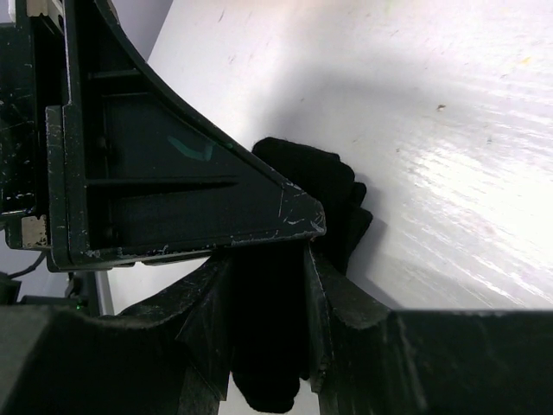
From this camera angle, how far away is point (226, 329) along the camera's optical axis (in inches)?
4.60

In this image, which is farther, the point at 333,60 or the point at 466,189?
the point at 333,60

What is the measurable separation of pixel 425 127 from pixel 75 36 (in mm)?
117

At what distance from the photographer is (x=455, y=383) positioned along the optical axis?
30mm

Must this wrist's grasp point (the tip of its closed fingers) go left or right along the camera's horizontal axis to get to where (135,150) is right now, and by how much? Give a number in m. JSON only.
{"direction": "left", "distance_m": 0.042}

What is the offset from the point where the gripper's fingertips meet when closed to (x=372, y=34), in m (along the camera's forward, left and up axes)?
(0.003, -0.046, 0.096)

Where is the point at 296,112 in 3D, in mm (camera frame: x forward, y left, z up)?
(183, -7, 50)

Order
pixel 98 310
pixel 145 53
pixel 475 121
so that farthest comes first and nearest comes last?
pixel 145 53
pixel 98 310
pixel 475 121

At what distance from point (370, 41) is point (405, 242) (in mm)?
93

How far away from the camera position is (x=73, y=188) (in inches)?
3.84

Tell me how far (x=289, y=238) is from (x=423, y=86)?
0.074 meters

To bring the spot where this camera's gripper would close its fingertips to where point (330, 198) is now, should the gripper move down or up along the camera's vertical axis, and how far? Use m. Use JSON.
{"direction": "up", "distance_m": 0.021}

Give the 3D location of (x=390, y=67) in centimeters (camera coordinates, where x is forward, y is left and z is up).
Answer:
(13.7, -4.4, 5.6)

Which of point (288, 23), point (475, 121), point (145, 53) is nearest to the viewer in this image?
point (475, 121)

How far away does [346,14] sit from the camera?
17.1 centimetres

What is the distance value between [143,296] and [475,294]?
0.258 m

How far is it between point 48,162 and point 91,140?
13 mm

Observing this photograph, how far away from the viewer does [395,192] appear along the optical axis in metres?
0.123

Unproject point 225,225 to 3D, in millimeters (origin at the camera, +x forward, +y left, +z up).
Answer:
(109, 18, -6)

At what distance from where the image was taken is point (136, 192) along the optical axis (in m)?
0.105

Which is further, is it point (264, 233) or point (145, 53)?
point (145, 53)

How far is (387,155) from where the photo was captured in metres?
0.129

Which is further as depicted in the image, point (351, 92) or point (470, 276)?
point (351, 92)

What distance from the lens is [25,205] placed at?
9.7 cm

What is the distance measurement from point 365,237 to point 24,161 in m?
0.114

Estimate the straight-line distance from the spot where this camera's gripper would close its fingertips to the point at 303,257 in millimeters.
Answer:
22

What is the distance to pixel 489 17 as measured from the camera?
112mm
